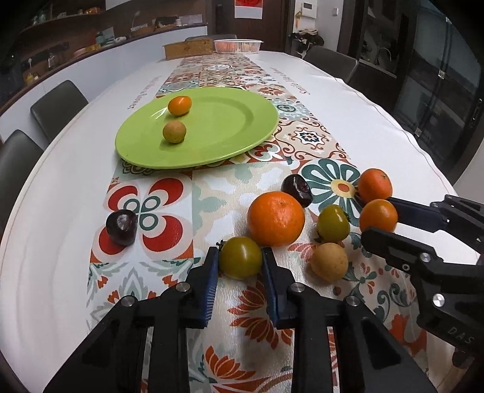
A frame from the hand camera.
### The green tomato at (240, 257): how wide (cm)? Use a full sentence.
Width-wise, the green tomato at (240, 257) comes in at 2.7 cm.

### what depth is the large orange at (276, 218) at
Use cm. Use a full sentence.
From the lens, the large orange at (276, 218) is about 11.3 cm away.

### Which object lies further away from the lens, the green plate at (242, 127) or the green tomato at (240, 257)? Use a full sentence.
When the green plate at (242, 127) and the green tomato at (240, 257) are compared by camera distance, the farther is the green plate.

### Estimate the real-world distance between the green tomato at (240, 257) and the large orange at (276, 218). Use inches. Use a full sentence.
The direct distance between the green tomato at (240, 257) and the large orange at (276, 218) works out to 1.3 in.

